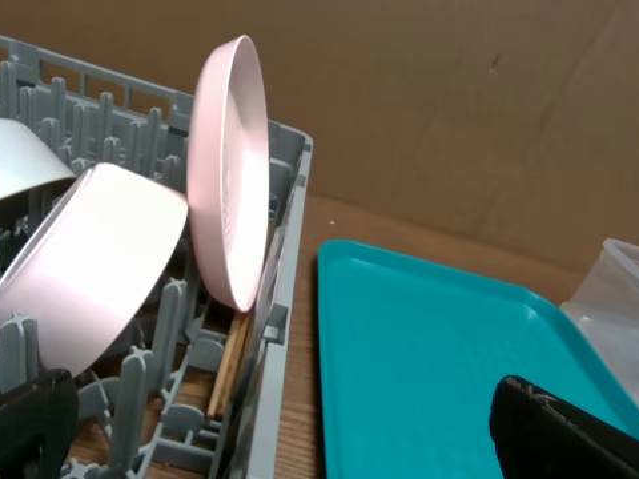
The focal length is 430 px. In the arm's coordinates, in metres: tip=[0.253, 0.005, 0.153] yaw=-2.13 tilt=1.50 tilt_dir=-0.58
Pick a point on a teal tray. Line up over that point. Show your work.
Teal tray: at (431, 327)
Going straight down, the gripper lands: below the picture
Gap right in the picture ≈ 0.197 m
Gap up in the picture ≈ 0.254 m
Picture right, in the arm's axes = (cos(yaw), sin(yaw)) = (cos(-2.13), sin(-2.13)) = (-0.531, -0.848)
Picture up, in the arm's axes = (-sin(yaw), cos(yaw)) = (0.848, -0.531)
Move = gap right * picture right + gap up * picture up = 0.197 * (-0.531, -0.848) + 0.254 * (0.848, -0.531) = (0.111, -0.302) m
Target = tip + move = (0.253, 0.005) + (0.111, -0.302) = (0.364, -0.297) m
Length of the move = sqrt(0.111^2 + (-0.302)^2) = 0.322 m
Lined up before moving (within 0.02 m)? 0.322 >= 0.02, so no
